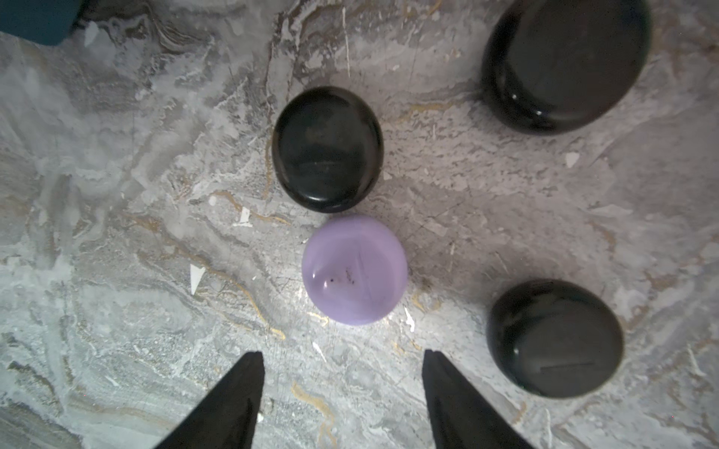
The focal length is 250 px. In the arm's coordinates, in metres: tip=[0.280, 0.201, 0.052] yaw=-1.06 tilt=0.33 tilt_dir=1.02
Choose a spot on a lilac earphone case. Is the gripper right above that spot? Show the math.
Lilac earphone case: pixel (355, 270)
Where the gripper would land: (355, 328)
Error right in the image ≈ 0.000 m
Error up in the image ≈ 0.027 m
Image right, in the arm's axes = (cos(yaw), sin(yaw)) = (cos(-1.06), sin(-1.06)) = (0.489, -0.872)
Image up, in the arm's axes = (-sin(yaw), cos(yaw)) = (0.872, 0.489)
Move = error right × image right + error up × image up = 0.000 × (0.489, -0.872) + 0.027 × (0.872, 0.489) = (0.024, 0.013) m
Goal = tip + move = (0.280, 0.201) + (0.024, 0.013) = (0.304, 0.214) m
Distance to move = √(0.024² + 0.013²) = 0.027 m
Lined up (within 0.02 m)? 0.027 ≥ 0.02, so no
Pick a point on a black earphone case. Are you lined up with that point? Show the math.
Black earphone case: pixel (327, 149)
Where the gripper would land: (355, 328)
Error right in the image ≈ -0.012 m
Error up in the image ≈ 0.075 m
Image right, in the arm's axes = (cos(yaw), sin(yaw)) = (cos(-1.06), sin(-1.06)) = (0.489, -0.872)
Image up, in the arm's axes = (-sin(yaw), cos(yaw)) = (0.872, 0.489)
Move = error right × image right + error up × image up = -0.012 × (0.489, -0.872) + 0.075 × (0.872, 0.489) = (0.060, 0.047) m
Goal = tip + move = (0.280, 0.201) + (0.060, 0.047) = (0.340, 0.248) m
Distance to move = √(0.060² + 0.047²) = 0.076 m
Lined up (within 0.02 m)? 0.076 ≥ 0.02, so no
